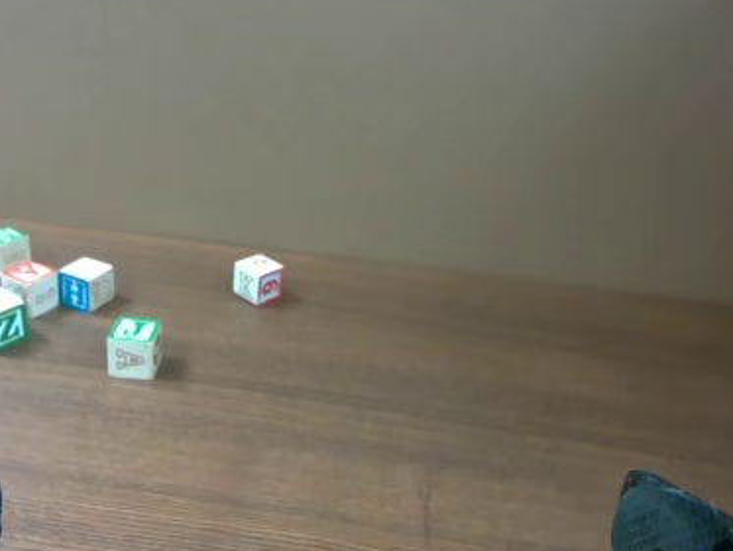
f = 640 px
Question: Kindly provide the distance between the spot at pixel x=160, y=174 and the spot at pixel x=168, y=172. (in inches) Return JSON.
Answer: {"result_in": 0.3}

Question: In the actual world, the spot at pixel x=521, y=81 is how far from the spot at pixel x=354, y=420 in inches? Return JSON.
Answer: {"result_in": 13.7}

Question: what depth is the spot at pixel x=160, y=174 at
(in inches) Return JSON.
Answer: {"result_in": 23.9}

Question: Judging from the image, how far is the spot at pixel x=525, y=195 from the spot at pixel x=207, y=10 in inches? Return JSON.
Answer: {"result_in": 13.4}

Question: What is the distance between the camera and the spot at pixel x=354, y=420 in inches? Return JSON.
Answer: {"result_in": 16.3}

